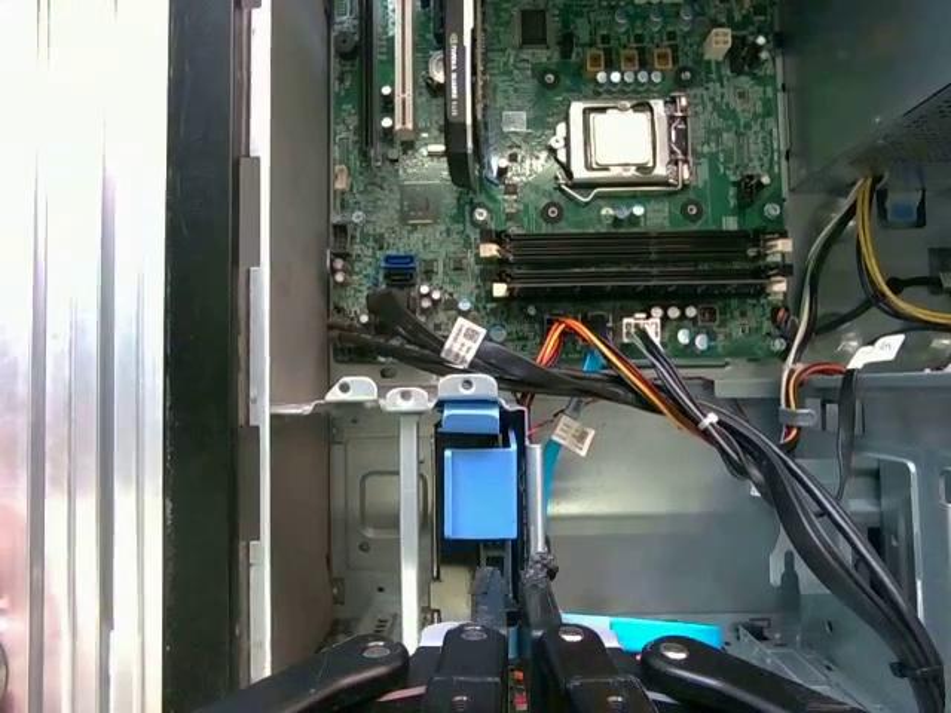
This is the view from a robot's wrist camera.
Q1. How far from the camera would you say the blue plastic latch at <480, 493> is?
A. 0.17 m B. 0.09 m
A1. A.

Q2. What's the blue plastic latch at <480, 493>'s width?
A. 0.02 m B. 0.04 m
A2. A.

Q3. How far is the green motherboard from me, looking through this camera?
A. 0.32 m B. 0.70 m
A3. A.

